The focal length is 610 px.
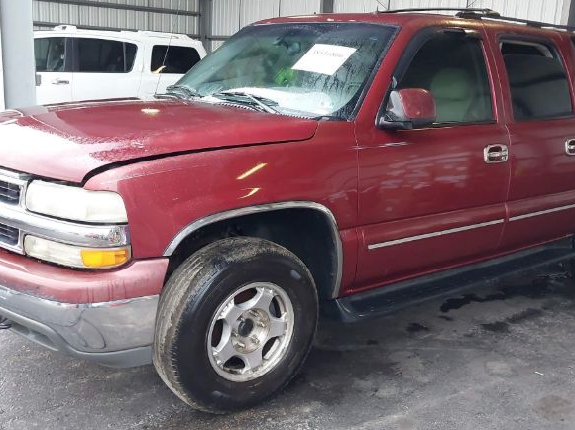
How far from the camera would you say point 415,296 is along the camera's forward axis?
3311 millimetres

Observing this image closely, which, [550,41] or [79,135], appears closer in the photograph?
[79,135]

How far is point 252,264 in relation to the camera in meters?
2.65

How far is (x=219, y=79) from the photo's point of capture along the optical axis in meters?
3.69

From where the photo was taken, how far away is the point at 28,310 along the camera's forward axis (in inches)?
96.5

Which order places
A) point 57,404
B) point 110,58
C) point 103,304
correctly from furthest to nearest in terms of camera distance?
point 110,58, point 57,404, point 103,304

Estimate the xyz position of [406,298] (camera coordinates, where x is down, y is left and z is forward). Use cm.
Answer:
(45, -64, 327)

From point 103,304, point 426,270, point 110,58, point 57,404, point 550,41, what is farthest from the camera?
point 110,58

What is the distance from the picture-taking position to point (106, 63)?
31.1 ft

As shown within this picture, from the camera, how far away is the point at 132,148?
246 centimetres

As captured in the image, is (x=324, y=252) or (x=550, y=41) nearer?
(x=324, y=252)

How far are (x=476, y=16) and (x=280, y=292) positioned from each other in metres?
2.19

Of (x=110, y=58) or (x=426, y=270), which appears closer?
(x=426, y=270)

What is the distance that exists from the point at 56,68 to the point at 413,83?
732 centimetres

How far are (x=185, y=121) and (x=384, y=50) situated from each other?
1132mm

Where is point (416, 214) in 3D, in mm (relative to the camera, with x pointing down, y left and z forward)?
(-3, -693, 3249)

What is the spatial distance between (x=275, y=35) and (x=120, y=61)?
6.47 metres

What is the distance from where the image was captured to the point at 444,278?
3.55 meters

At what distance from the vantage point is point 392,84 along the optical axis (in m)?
3.11

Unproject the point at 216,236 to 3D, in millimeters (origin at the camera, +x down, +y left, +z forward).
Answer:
(99, 329, 2864)

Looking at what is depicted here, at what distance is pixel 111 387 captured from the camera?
122 inches

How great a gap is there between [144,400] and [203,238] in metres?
0.87

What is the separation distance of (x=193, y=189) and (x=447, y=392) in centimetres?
171
